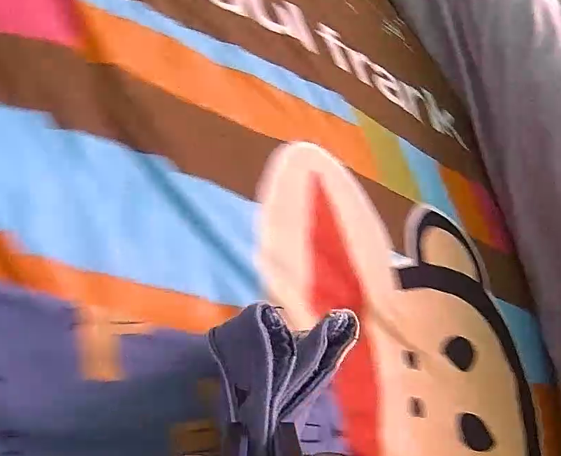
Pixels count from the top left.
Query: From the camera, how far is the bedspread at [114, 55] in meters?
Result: Somewhere near 0.319m.
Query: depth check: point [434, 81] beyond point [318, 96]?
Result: Yes.
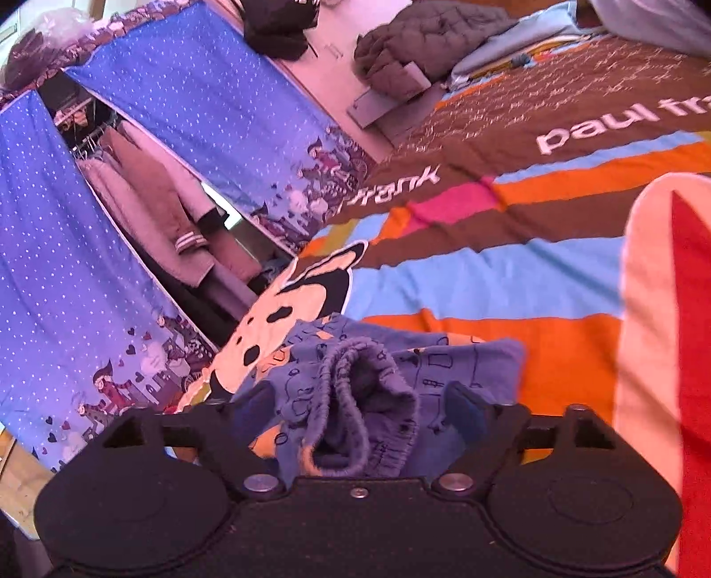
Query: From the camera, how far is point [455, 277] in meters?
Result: Somewhere near 0.280m.
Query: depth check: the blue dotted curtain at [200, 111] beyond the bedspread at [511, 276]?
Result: Yes.
